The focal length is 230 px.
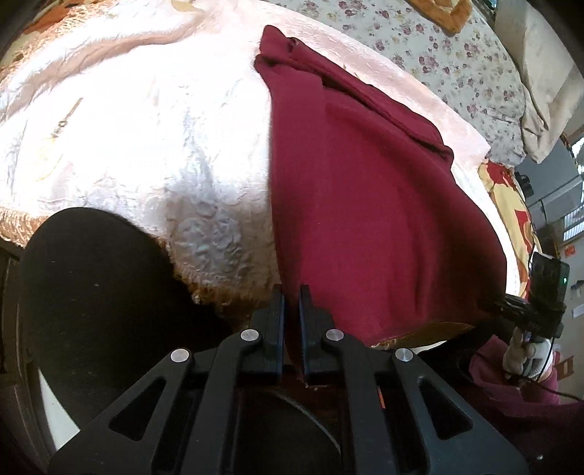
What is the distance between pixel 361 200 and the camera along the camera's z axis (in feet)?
0.572

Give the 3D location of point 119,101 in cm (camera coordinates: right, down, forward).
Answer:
(-13.7, -11.2, 11.6)

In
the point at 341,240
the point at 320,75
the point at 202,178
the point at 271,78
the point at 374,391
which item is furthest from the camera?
the point at 320,75

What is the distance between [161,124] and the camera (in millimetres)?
119

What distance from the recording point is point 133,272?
10.6cm

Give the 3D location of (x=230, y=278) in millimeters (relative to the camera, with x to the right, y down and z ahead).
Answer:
(-38, 26, 141)

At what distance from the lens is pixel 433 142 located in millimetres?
305

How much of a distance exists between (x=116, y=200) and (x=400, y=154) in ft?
0.833

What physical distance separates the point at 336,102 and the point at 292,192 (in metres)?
0.143

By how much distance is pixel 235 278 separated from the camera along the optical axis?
14.4cm

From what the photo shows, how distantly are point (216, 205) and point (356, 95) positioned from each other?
0.817 feet

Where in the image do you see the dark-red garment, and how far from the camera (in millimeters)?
[365,204], 175 millimeters

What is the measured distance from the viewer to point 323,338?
0.074m

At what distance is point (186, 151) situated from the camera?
0.121 m

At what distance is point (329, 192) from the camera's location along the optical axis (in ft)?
0.514

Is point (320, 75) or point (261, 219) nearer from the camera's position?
point (261, 219)

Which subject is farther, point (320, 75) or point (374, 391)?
point (320, 75)

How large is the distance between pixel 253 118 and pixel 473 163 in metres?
0.711
